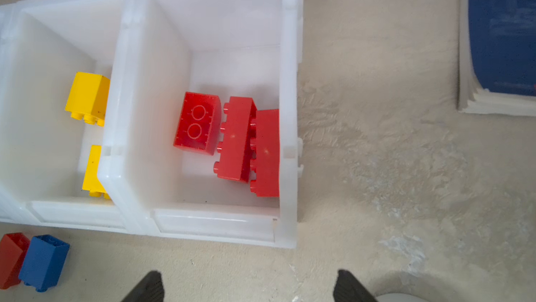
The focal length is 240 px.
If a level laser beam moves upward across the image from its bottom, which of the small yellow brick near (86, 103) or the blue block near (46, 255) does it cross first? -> The blue block
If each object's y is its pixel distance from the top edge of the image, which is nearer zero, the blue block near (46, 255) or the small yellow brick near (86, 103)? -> The small yellow brick
